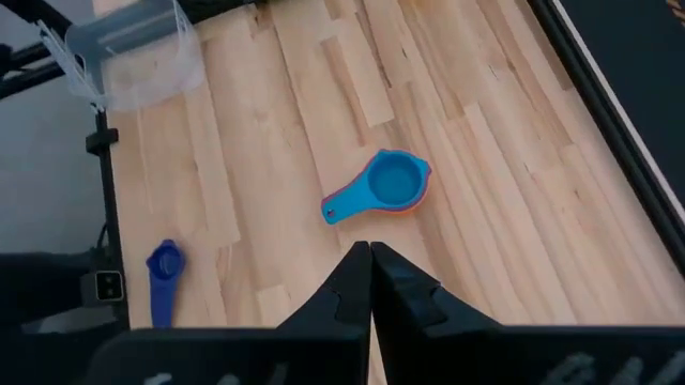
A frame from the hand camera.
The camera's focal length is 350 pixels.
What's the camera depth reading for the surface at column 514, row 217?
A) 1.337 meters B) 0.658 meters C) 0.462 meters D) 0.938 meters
C) 0.462 meters
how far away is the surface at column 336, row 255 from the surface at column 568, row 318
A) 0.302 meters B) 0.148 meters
A) 0.302 meters
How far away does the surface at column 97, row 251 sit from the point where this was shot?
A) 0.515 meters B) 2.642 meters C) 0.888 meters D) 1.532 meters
A) 0.515 meters
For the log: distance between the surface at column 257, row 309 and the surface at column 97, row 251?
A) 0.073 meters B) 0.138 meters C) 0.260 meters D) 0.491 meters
C) 0.260 meters
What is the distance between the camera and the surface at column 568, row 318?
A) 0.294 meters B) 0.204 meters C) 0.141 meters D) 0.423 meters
D) 0.423 meters
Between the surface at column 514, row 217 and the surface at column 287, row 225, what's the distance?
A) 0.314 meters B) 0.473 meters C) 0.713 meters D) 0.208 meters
A) 0.314 meters
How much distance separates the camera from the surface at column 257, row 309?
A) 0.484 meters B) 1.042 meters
A) 0.484 meters
